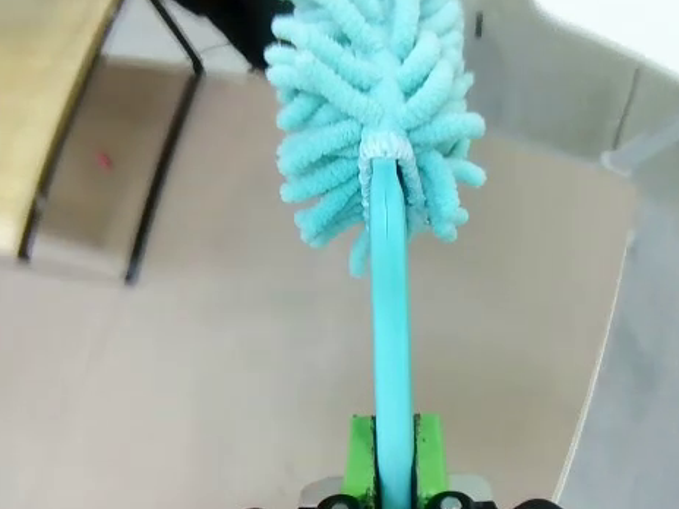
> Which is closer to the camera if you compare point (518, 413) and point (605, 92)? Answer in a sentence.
The nearer to the camera, of point (518, 413) and point (605, 92), is point (518, 413).
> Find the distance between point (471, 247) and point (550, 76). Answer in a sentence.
A straight line from point (471, 247) to point (550, 76) would be 115.2cm long.
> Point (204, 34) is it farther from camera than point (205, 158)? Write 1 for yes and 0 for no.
1
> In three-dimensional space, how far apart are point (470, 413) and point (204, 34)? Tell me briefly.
Point (204, 34) lies at a distance from point (470, 413) of about 130.1cm.
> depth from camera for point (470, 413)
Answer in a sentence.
Relative to the camera, point (470, 413) sits at a depth of 39.4cm.
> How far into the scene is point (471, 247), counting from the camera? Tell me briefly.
The camera sees point (471, 247) at a depth of 41.0cm.
